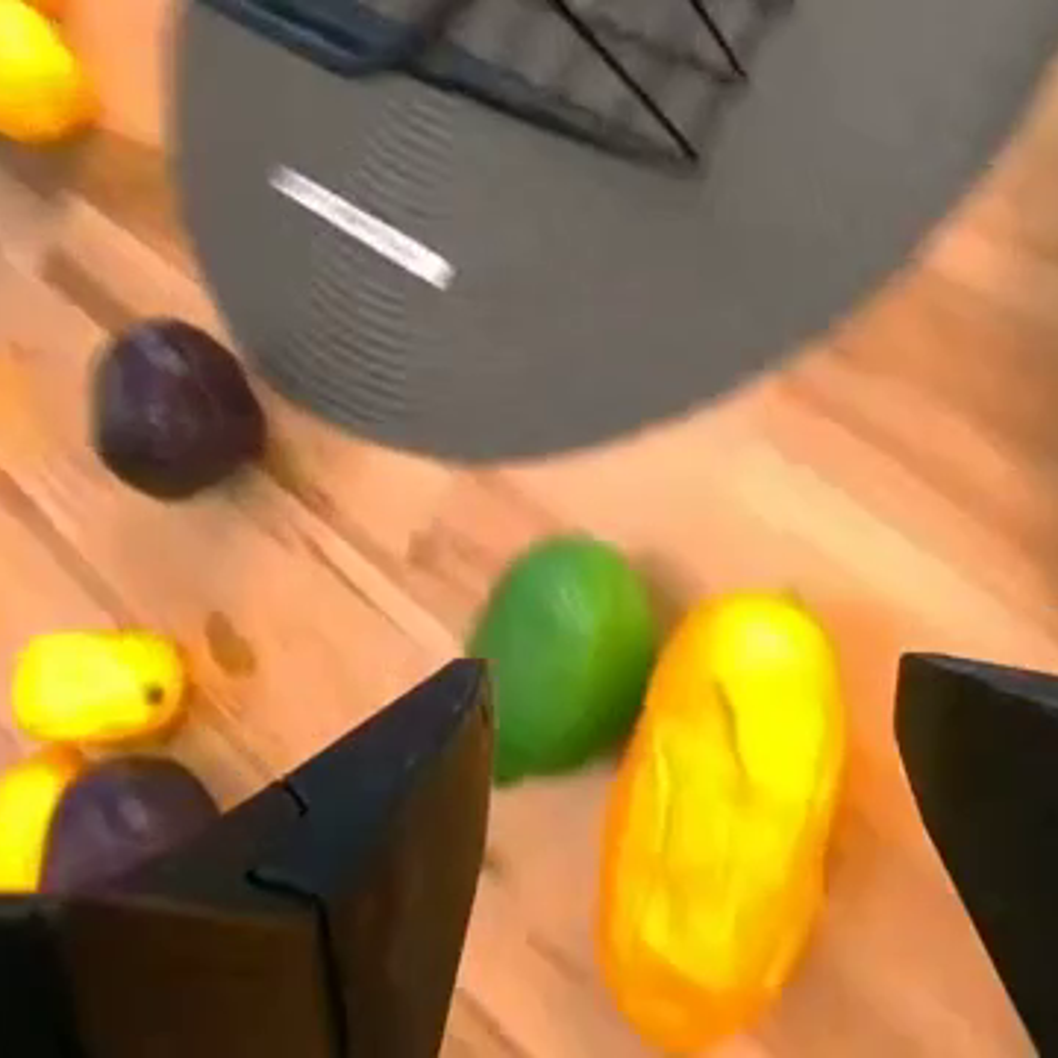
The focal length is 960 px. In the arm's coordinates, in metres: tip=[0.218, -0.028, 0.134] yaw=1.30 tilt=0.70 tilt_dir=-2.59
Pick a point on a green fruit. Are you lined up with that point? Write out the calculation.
Green fruit: at (565, 642)
Spot straight below the gripper: (975, 655)
Offset right in the picture: about -0.089 m
Offset up in the picture: about 0.002 m
Picture right, in the arm's axes = (cos(yaw), sin(yaw)) = (cos(1.30), sin(1.30)) = (0.267, 0.964)
Picture up, in the arm's axes = (-sin(yaw), cos(yaw)) = (-0.964, 0.267)
Move = offset right * picture right + offset up * picture up = -0.089 * (0.267, 0.964) + 0.002 * (-0.964, 0.267) = (-0.026, -0.085) m
New position = tip + move = (0.218, -0.028) + (-0.026, -0.085) = (0.192, -0.113) m
Length of the move = sqrt((-0.026)^2 + (-0.085)^2) = 0.089 m
Lined up (within 0.02 m)? 0.089 >= 0.02, so no
